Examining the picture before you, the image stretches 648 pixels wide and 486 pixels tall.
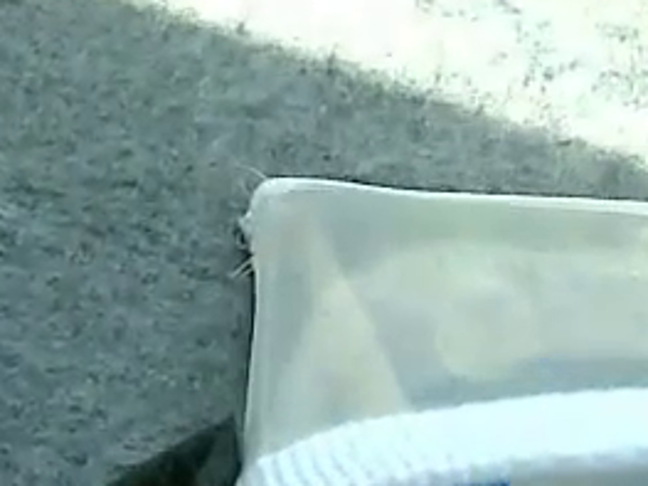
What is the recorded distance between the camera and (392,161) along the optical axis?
304 mm

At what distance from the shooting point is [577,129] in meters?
0.312

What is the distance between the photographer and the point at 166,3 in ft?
1.008

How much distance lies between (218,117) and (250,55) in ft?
0.065

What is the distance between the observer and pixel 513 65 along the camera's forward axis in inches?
12.39

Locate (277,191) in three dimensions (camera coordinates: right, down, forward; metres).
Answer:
(-0.013, -0.014, 0.297)

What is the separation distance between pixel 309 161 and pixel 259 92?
23mm

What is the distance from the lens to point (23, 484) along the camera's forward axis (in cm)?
27.4

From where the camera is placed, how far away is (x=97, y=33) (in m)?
0.303

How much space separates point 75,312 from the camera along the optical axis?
28.5 centimetres

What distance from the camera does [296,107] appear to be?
1.000ft

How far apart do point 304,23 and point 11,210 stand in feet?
0.312

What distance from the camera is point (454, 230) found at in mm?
282

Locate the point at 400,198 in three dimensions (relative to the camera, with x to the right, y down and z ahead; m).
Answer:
(0.020, -0.012, 0.294)

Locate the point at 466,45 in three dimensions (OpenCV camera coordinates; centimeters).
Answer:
(4.0, -5.5, 31.4)

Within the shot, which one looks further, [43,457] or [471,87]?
[471,87]

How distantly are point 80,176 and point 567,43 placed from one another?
0.460ft

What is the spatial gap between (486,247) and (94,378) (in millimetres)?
105
